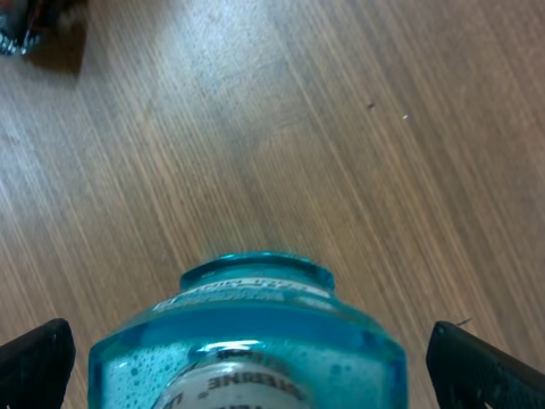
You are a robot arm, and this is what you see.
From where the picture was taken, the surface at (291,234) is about 211 millimeters away.
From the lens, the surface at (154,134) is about 211 millimeters away.
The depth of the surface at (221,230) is 211 millimeters.
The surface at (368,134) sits 213 millimeters from the camera.
